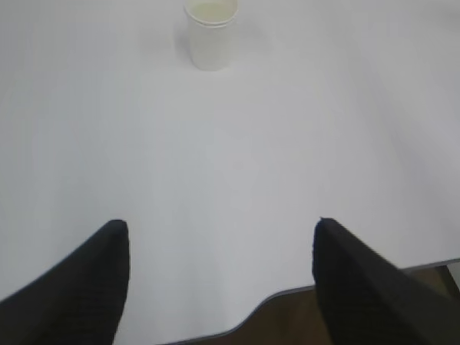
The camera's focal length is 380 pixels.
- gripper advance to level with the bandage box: Not in the image.
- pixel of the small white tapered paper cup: <212, 27>
